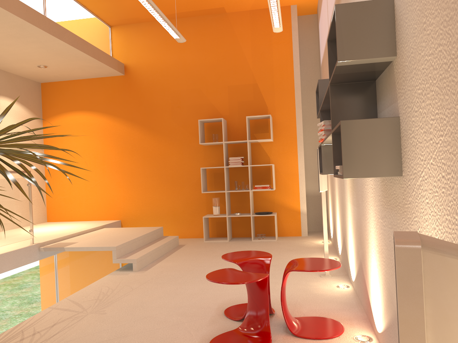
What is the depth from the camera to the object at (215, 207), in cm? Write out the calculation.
Opposite edges: (216, 197), (216, 215)
Physical size across the line of sight ≈ 29.0 cm
Size in the image = 215 - 197 = 18 px
Focal length ≈ 400 px
Distance = focal length * physical size / size in the image = 400 * 29.0 / 18 = 644.4 cm
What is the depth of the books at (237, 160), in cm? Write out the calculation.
Opposite edges: (229, 160), (243, 160)
Physical size across the line of sight ≈ 22.8 cm
Size in the image = 243 - 229 = 14 px
Distance = focal length * physical size / size in the image = 400 * 22.8 / 14 = 651.4 cm
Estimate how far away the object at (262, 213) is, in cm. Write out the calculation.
Opposite edges: (254, 213), (272, 213)
Physical size across the line of sight ≈ 29.0 cm
Size in the image = 272 - 254 = 18 px
Distance = focal length * physical size / size in the image = 400 * 29.0 / 18 = 644.4 cm
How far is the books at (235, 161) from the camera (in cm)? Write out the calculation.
Opposite edges: (228, 161), (244, 161)
Physical size across the line of sight ≈ 25.3 cm
Size in the image = 244 - 228 = 16 px
Distance = focal length * physical size / size in the image = 400 * 25.3 / 16 = 632.5 cm
